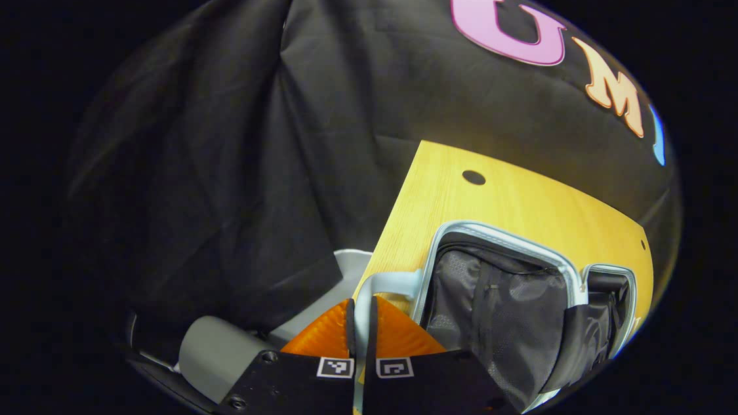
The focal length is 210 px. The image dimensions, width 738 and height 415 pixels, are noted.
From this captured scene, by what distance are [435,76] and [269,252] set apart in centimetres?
73.9

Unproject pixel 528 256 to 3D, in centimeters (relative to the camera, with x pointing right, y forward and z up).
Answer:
(20.5, 20.5, -6.9)

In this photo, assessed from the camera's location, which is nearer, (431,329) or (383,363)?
(383,363)

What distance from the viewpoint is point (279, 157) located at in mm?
547

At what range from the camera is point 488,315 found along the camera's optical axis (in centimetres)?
17.9

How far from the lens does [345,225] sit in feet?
2.921

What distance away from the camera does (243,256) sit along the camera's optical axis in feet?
1.751

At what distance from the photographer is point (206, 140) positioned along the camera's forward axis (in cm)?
34.3

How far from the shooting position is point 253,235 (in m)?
0.552

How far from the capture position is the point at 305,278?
771mm

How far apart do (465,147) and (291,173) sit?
0.503 m

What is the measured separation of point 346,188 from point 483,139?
482mm

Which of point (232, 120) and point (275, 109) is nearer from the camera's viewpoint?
point (232, 120)

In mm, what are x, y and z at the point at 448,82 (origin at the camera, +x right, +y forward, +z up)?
(184, 380, 332)

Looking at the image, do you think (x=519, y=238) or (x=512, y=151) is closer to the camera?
(x=519, y=238)

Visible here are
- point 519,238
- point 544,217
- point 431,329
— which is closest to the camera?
point 431,329

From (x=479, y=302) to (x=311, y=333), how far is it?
193 millimetres

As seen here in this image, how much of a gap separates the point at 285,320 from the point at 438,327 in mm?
808

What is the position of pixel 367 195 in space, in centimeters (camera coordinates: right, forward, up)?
(-0.5, 75.8, 4.9)

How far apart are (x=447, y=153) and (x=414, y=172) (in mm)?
137

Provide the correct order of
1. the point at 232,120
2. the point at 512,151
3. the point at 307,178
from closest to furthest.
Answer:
the point at 232,120
the point at 512,151
the point at 307,178

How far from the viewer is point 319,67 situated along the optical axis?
1.381ft

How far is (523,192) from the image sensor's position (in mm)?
373
